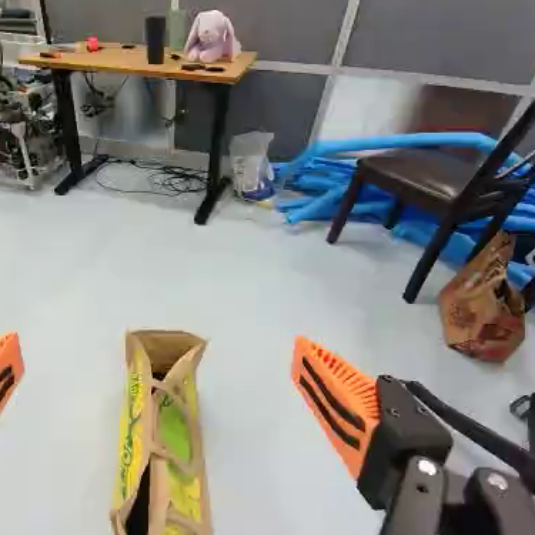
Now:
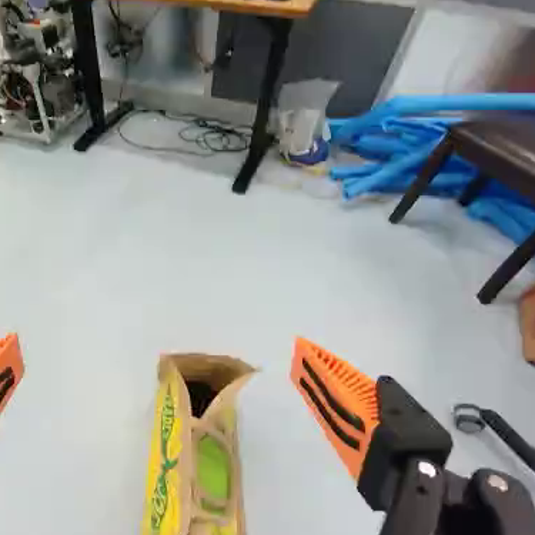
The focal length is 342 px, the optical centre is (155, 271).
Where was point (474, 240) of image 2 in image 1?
[396, 254]
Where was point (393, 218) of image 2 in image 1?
[329, 240]
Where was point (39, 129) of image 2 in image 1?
[24, 176]
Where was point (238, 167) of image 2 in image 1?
[199, 204]
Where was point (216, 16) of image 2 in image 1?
[173, 85]
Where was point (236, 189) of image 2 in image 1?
[197, 221]
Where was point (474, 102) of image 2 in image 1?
[379, 141]
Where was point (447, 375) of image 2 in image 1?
[380, 361]
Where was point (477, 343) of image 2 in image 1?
[404, 334]
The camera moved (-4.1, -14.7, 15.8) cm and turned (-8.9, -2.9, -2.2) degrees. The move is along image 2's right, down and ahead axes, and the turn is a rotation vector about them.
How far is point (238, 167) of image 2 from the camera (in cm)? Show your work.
In image 1: (199, 204)
Lens distortion: small
With the camera's turn undone = (199, 204) rotated by (8.9, 2.9, 2.2) degrees = (223, 148)
Parallax in y = 148 − 167 = -19 px
Pixels from centre = 148 − 271 = -123 px
Depth = (focal length × move down − pixels from centre × move ahead) ÷ parallax = (342 × (-14.7) − (-123) × 15.8) ÷ (-19) = (-5027.4 − (-1943.4)) ÷ (-19) = -3084 ÷ (-19) = 162.3 cm
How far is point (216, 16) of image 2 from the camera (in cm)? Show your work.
In image 1: (173, 85)
Lens distortion: small
With the camera's turn undone = (173, 85) rotated by (8.9, 2.9, 2.2) degrees = (202, 9)
Parallax in x = 202 − 216 = -14 px
Pixels from centre = 202 − 155 = 47 px
Depth = (focal length × move right − pixels from centre × move ahead) ÷ parallax = (342 × (-4.1) − 47 × 15.8) ÷ (-14) = (-1402.2 − 742.6) ÷ (-14) = -2144.8 ÷ (-14) = 153.2 cm
